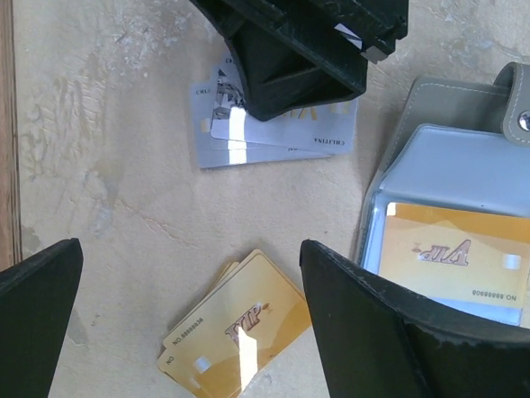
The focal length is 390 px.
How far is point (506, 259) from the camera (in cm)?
22.8
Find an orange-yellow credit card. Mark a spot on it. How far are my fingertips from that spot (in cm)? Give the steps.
Where the fingertips would meet: at (188, 248), depth ≈ 14.8 cm
Orange-yellow credit card: at (456, 253), depth ≈ 23.1 cm
Ahead = object depth − fingertip depth = 23.1 − 14.8 = 8.3 cm
Right of the fingertips ≈ 15.7 cm
Down from the fingertips ≈ 1.7 cm
Straight-line distance = √(ahead² + right² + down²) = √(8.3² + 15.7² + 1.7²) = 17.8 cm
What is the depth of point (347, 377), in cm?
10.0
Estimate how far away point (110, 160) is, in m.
0.265
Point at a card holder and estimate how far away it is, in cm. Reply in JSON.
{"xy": [485, 152], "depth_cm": 19.6}
